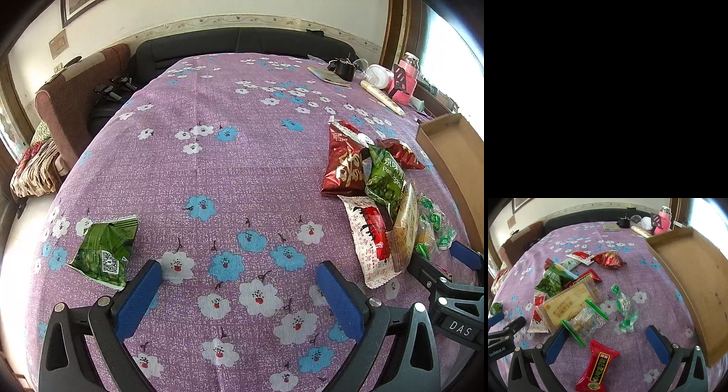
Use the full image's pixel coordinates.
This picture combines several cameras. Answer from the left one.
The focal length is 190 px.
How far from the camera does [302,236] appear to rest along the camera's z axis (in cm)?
12.6

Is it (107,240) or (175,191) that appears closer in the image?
(107,240)

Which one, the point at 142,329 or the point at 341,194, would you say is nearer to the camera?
the point at 142,329

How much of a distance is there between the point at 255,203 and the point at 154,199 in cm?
8.2

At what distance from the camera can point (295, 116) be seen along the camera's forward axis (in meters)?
0.22

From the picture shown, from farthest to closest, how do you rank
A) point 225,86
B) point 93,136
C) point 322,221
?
point 93,136
point 225,86
point 322,221

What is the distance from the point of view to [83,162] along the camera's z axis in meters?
0.17

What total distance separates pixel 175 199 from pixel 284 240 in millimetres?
88

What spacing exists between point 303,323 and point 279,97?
288 mm

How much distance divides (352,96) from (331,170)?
294 mm

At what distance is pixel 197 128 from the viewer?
0.20 m

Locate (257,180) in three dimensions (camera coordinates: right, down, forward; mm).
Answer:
(15, -23, 154)

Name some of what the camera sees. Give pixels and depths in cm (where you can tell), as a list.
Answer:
- dark sofa (242, 39)
- lone green packet (105, 251): 8.9 cm
- brown armchair (70, 90)
- white tube (383, 96)

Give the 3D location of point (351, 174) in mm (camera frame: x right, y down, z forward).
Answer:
(93, -28, 131)

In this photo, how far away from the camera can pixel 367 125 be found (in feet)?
0.72

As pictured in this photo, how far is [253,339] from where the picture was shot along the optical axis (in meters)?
0.09

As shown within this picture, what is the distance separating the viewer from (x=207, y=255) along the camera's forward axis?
11.8 centimetres

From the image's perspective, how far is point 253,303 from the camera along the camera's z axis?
0.332ft
